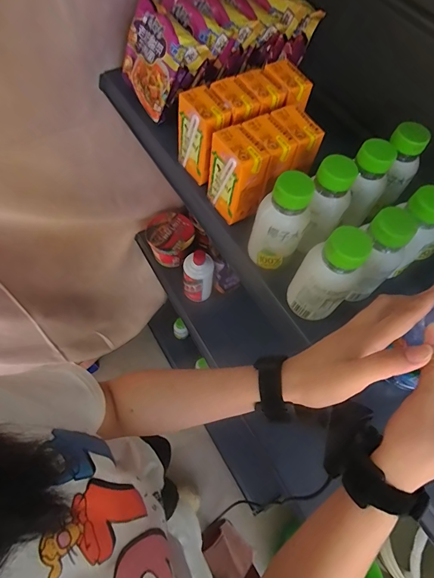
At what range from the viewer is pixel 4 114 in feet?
1.833

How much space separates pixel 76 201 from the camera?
83.2cm

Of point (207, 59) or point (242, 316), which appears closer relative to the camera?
point (207, 59)

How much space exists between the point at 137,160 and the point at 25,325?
507 mm

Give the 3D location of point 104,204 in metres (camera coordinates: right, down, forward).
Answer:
(-0.294, -0.221, 0.883)

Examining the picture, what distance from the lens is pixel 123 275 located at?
1147mm

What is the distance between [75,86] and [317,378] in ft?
2.051

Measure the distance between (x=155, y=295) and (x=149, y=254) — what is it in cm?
26.7

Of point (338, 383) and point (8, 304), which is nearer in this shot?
point (338, 383)

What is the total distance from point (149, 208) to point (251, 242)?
2.080ft

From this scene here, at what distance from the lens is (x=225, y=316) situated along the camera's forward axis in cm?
117.8

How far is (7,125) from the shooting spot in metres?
0.581

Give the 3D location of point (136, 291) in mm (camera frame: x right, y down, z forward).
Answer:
(-292, 8, 1225)

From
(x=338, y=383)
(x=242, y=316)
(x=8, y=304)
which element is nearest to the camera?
(x=338, y=383)

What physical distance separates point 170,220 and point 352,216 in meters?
0.623

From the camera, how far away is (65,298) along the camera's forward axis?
105.3cm

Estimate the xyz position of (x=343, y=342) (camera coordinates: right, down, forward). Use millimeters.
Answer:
(107, 45, 288)

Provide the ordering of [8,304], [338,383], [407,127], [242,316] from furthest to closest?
[242,316], [8,304], [407,127], [338,383]

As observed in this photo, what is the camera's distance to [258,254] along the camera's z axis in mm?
417

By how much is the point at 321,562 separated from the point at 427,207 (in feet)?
1.133

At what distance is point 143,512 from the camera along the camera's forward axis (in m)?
0.296

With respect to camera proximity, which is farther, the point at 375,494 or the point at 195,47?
the point at 195,47

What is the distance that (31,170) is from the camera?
2.282 ft
